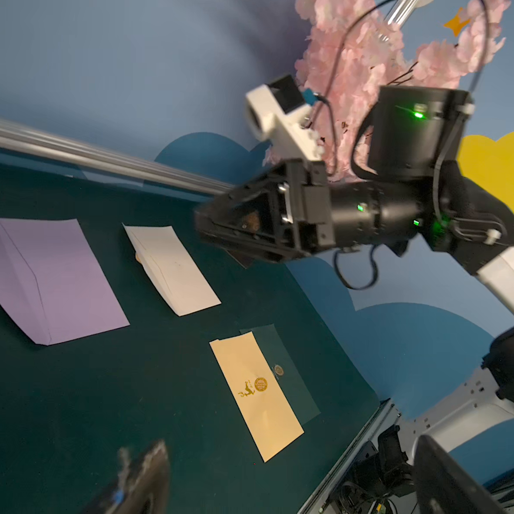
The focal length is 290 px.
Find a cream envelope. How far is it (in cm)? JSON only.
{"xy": [267, 411], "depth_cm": 53.3}
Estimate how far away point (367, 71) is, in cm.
42.5
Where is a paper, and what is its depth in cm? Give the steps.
Location: (35, 263)
Edge pixels: (12, 218), (73, 339)
Span in the image = sqrt((73 - 12)^2 + (339 - 218)^2) = 136 px
Physical span: about 20.5 cm
Depth = focal length * physical span / span in the image = 290 * 20.5 / 136 = 43.7 cm
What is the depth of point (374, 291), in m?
0.831
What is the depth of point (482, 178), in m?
0.680
